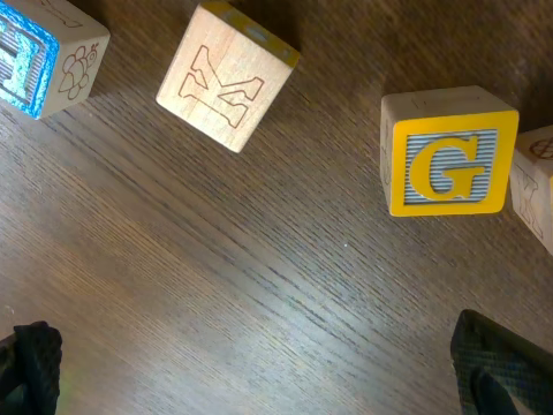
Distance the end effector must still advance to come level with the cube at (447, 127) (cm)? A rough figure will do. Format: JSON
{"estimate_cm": 3}
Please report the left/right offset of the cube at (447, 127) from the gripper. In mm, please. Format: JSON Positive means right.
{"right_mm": 56}
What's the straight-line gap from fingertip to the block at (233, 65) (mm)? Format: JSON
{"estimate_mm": 74}
